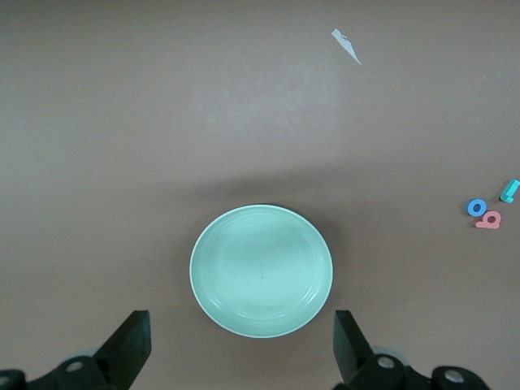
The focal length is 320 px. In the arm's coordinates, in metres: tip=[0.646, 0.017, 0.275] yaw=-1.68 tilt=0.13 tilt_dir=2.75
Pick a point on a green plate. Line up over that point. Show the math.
Green plate: pixel (261, 264)
Going straight down, the gripper lands at: (261, 203)
Offset right in the picture ≈ -0.004 m
Offset up in the picture ≈ -0.093 m
Picture right, in the arm's axes = (cos(yaw), sin(yaw)) = (cos(-1.68), sin(-1.68)) = (-0.109, -0.994)
Picture up, in the arm's axes = (-sin(yaw), cos(yaw)) = (0.994, -0.109)
Move = offset right × picture right + offset up × picture up = -0.004 × (-0.109, -0.994) + (-0.093) × (0.994, -0.109) = (-0.092, 0.014) m
Target = tip + move = (0.646, 0.017) + (-0.092, 0.014) = (0.554, 0.031) m
Distance to move = √((-0.092)² + 0.014²) = 0.093 m
Already lined up (within 0.02 m)? 0.093 ≥ 0.02, so no
